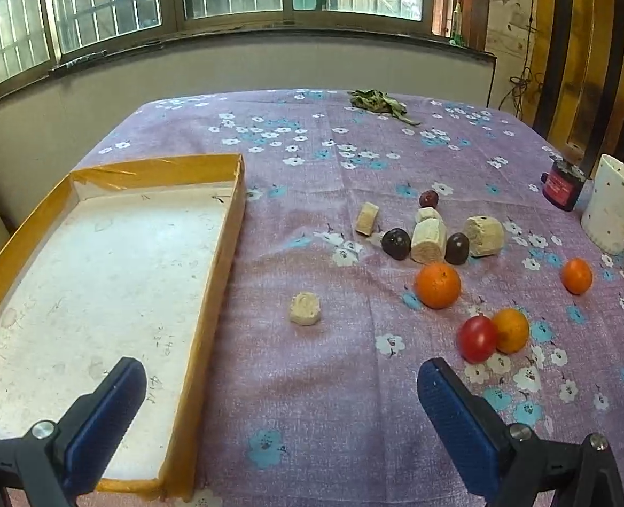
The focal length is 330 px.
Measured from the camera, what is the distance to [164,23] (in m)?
1.04

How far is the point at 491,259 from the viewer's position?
0.915 ft

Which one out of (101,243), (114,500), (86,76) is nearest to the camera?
(114,500)

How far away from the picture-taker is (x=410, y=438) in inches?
6.42

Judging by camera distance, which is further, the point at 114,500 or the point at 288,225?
the point at 288,225

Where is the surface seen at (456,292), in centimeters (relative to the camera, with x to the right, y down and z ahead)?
(10.8, 2.8, 22.6)

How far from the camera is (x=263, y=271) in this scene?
0.849ft

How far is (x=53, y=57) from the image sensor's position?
0.97 m

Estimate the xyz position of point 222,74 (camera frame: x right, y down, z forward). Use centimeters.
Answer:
(-33.9, -71.7, 113.2)

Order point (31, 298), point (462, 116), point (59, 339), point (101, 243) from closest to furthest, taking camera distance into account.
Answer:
point (59, 339) < point (31, 298) < point (101, 243) < point (462, 116)

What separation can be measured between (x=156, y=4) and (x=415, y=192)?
1475mm

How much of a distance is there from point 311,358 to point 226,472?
0.294 feet

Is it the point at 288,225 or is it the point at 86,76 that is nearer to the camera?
the point at 288,225

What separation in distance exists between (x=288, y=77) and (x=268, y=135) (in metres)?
0.88

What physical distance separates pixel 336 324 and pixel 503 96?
1569 millimetres

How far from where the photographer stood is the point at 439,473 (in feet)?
0.48

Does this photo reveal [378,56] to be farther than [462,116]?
Yes

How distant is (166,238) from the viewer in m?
0.29

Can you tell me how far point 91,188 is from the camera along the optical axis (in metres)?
0.33

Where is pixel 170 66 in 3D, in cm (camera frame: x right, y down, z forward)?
(-54.6, -76.1, 107.5)

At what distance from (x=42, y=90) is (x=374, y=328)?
5.566ft

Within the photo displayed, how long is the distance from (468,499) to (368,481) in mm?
63

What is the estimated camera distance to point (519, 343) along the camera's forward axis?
0.19 m
